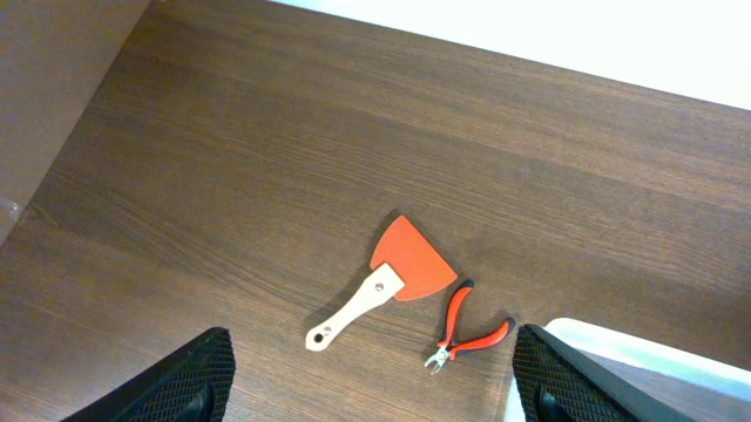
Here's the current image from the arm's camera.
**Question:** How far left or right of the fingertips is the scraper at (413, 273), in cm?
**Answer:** Right by 4.2 centimetres

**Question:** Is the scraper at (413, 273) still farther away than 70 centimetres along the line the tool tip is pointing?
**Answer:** No

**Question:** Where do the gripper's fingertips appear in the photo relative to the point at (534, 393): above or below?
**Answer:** Above

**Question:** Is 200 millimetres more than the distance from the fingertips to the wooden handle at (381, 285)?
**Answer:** No

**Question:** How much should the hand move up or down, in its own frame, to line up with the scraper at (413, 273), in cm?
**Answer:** Down by 18.9 centimetres

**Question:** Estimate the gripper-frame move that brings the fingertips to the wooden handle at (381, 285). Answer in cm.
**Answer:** Right by 0.5 centimetres / down by 19.9 centimetres / forward by 28.9 centimetres

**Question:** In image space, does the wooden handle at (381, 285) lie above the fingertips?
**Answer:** Yes

